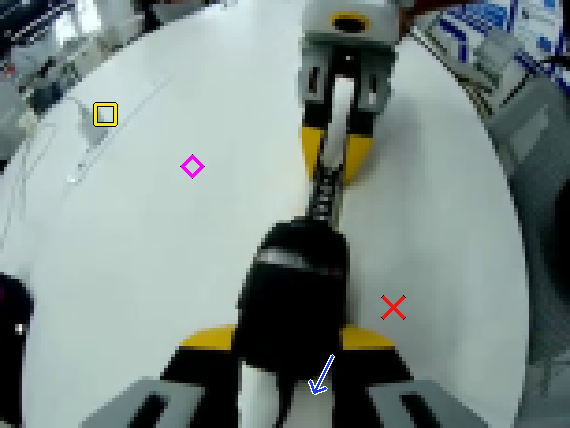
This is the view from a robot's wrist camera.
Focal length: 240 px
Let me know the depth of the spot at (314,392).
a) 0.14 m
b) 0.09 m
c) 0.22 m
a
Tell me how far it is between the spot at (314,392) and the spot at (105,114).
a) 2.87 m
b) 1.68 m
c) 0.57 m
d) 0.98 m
c
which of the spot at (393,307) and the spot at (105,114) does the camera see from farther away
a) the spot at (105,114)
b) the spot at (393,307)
a
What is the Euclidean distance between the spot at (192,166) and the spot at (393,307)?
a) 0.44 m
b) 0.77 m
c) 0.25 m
c
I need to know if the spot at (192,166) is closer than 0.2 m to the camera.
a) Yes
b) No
b
